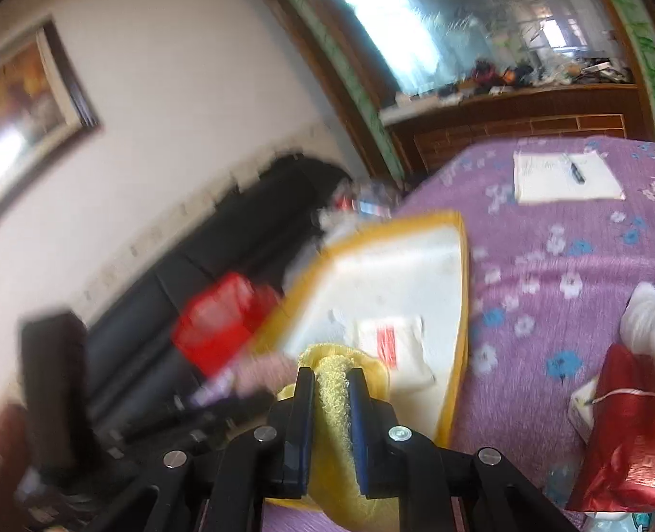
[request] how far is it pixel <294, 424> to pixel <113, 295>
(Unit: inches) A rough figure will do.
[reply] 53 inches
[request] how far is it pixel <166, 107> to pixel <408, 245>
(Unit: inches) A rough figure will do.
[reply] 56 inches
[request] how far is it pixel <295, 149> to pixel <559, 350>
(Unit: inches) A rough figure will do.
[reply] 65 inches
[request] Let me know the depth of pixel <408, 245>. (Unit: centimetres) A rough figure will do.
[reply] 34 centimetres
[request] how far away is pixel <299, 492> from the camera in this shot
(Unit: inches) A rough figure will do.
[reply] 2 inches
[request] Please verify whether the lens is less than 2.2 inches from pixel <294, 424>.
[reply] no
